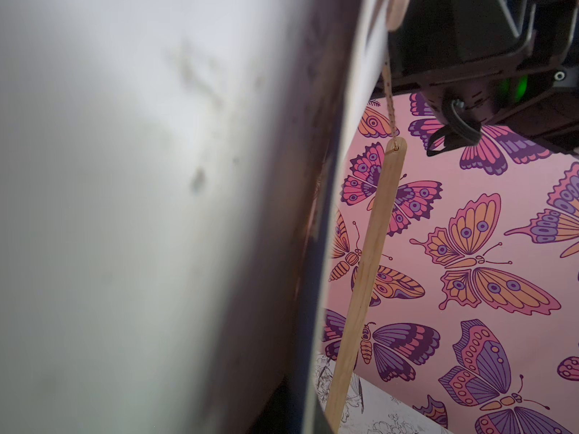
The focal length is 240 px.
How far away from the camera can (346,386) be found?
0.384 meters

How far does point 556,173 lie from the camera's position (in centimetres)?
47.8

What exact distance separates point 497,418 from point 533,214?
39.8cm

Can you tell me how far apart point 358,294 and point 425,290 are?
0.304 metres

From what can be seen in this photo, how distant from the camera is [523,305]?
496mm

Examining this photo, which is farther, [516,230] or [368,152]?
[368,152]

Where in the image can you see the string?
(388,98)

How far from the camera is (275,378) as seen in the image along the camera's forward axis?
2.85 inches

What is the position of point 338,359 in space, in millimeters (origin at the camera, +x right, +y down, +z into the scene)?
(76, 209, 386)

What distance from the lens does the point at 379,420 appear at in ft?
1.581

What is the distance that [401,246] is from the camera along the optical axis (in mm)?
606

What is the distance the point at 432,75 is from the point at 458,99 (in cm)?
4.4

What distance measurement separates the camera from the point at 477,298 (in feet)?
1.740

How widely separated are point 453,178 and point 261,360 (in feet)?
2.064

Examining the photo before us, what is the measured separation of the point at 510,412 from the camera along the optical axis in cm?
50.2

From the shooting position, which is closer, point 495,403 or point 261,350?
point 261,350

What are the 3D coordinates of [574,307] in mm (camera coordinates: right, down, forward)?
(531, 157, 463)

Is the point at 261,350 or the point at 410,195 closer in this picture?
the point at 261,350
